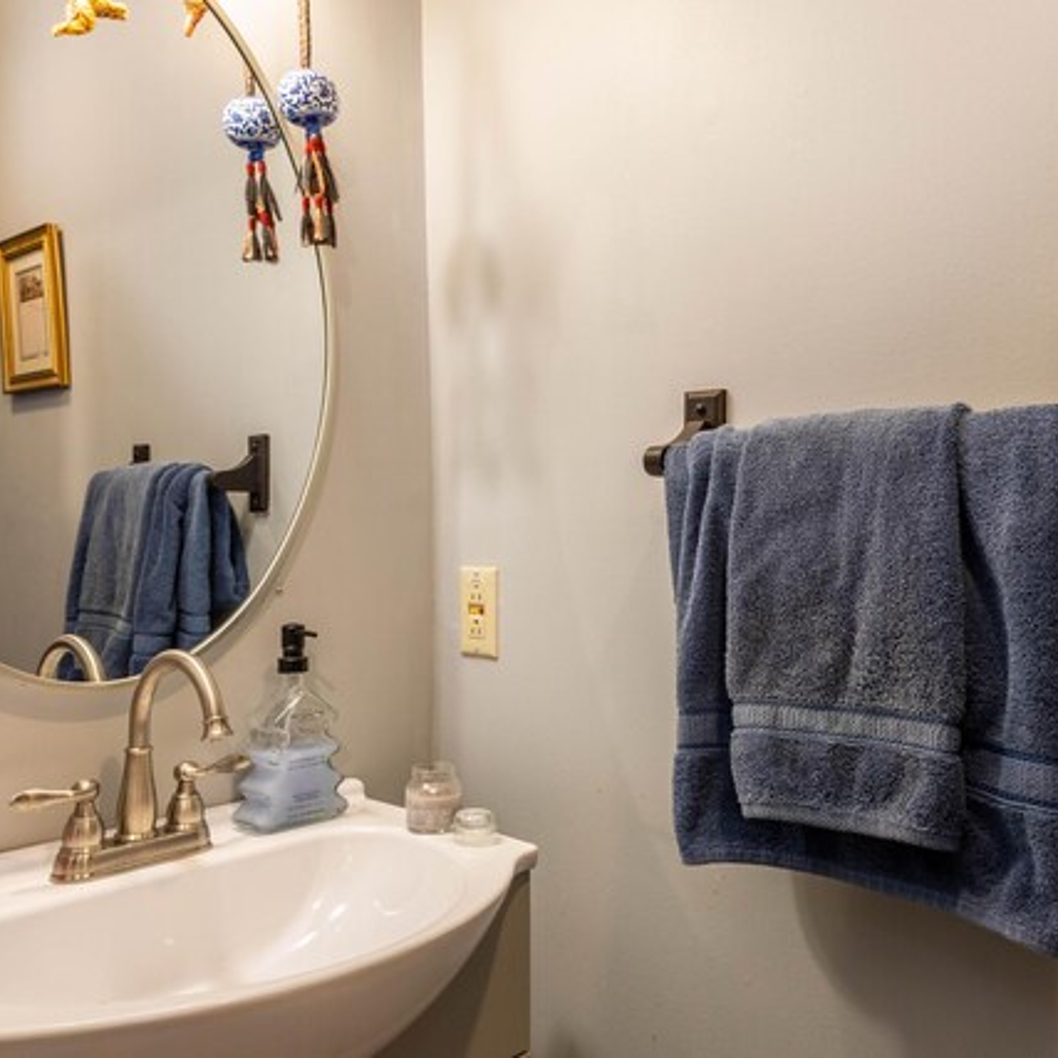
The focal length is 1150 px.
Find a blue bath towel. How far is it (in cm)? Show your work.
Location: (999, 695)
Endpoints: (732, 432), (1019, 942)
Size in the image = sqrt((1019 - 732)**2 + (942 - 432)**2) = 585 px
Real size ~ 44.1 cm
Depth = focal length * real size / size in the image = 1150 * 44.1 / 585 = 86.7 cm
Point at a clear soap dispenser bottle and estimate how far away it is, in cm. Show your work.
Location: (291, 749)
Endpoints: (283, 828), (301, 625)
Size in the image = sqrt((301 - 283)**2 + (828 - 625)**2) = 204 px
Real size ~ 20.3 cm
Depth = focal length * real size / size in the image = 1150 * 20.3 / 204 = 114.4 cm
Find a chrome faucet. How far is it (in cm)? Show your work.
Location: (139, 789)
Endpoints: (78, 880), (214, 682)
Size in the image = sqrt((214 - 78)**2 + (880 - 682)**2) = 240 px
Real size ~ 21.7 cm
Depth = focal length * real size / size in the image = 1150 * 21.7 / 240 = 104.0 cm
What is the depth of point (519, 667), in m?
1.29
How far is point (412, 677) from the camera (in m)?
1.37
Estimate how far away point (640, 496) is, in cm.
117.7
